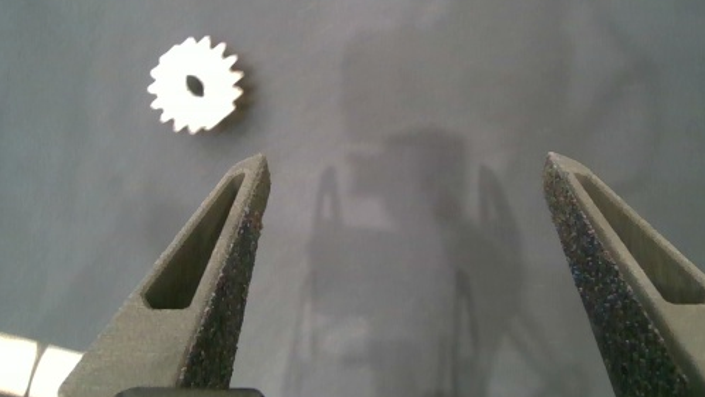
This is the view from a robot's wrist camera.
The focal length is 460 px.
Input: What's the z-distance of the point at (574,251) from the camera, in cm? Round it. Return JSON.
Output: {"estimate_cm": 11}
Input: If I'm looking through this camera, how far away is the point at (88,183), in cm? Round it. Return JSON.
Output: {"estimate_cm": 26}
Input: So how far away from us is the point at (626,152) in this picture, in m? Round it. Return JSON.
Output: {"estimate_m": 0.23}
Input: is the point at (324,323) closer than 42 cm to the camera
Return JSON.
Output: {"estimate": true}
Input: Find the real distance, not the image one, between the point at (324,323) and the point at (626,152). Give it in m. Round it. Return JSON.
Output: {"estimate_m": 0.18}
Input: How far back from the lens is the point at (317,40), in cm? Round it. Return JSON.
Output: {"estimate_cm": 24}
